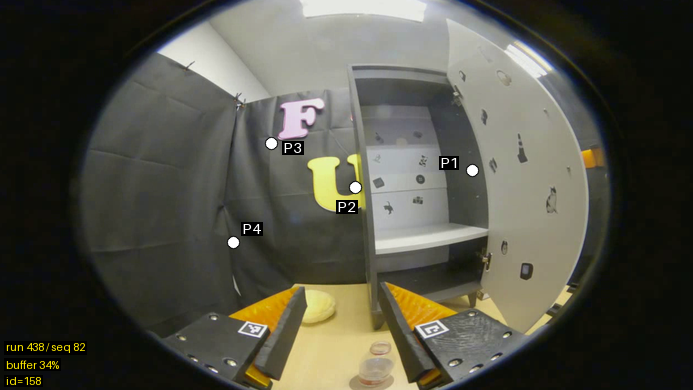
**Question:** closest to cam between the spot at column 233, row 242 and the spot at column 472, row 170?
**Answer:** spot at column 472, row 170

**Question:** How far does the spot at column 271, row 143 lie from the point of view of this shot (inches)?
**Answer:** 37.2

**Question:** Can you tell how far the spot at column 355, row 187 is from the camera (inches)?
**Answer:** 35.2

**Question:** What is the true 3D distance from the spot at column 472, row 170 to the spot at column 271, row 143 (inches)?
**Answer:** 40.0

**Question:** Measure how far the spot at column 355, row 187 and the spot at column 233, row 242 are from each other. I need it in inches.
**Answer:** 30.7

